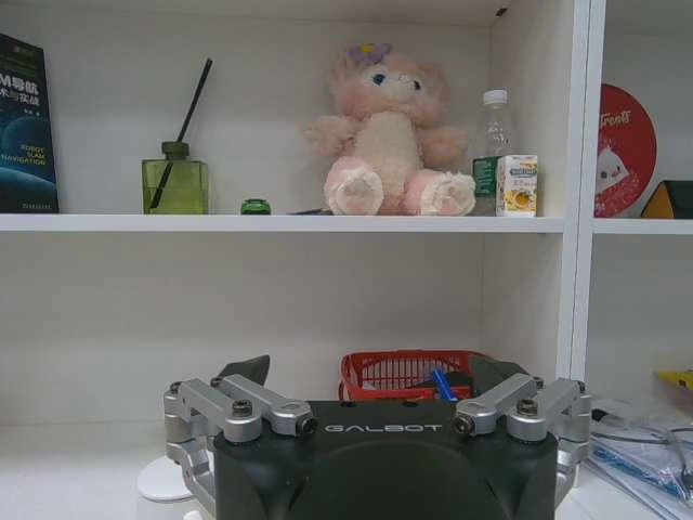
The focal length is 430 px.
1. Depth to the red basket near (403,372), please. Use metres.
Looks like 0.75m.
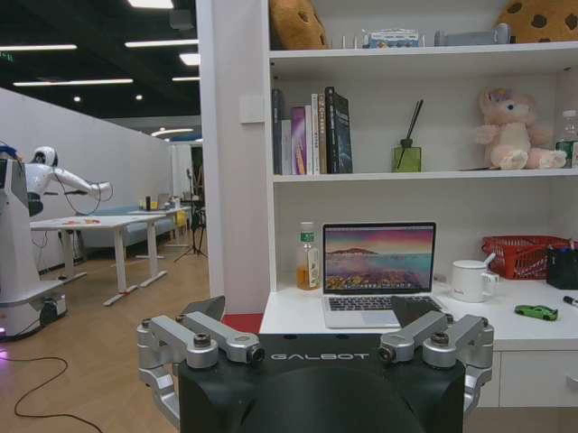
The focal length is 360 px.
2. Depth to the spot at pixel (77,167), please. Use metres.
Looks like 4.47m.
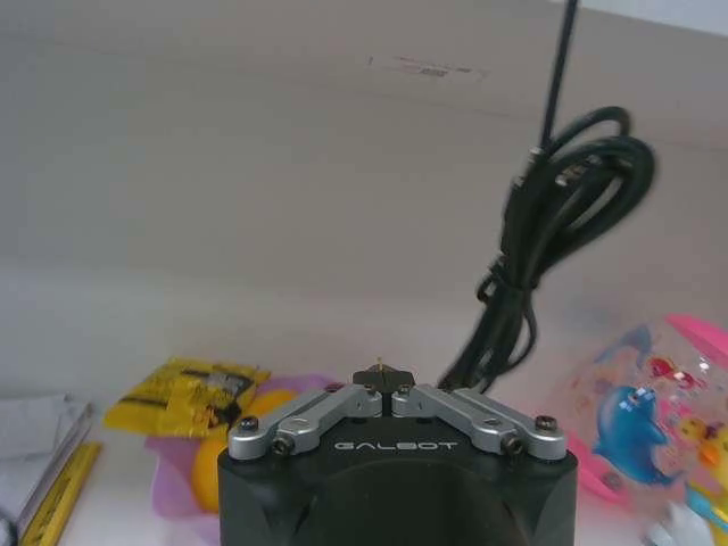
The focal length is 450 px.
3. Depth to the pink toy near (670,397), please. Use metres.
Looks like 0.41m.
